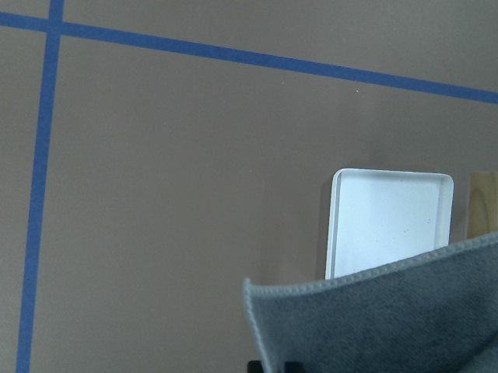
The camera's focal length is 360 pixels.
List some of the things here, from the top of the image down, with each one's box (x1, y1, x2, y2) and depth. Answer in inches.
white square tray: [326, 169, 453, 278], 12.3 in
wooden block: [467, 172, 498, 238], 7.2 in

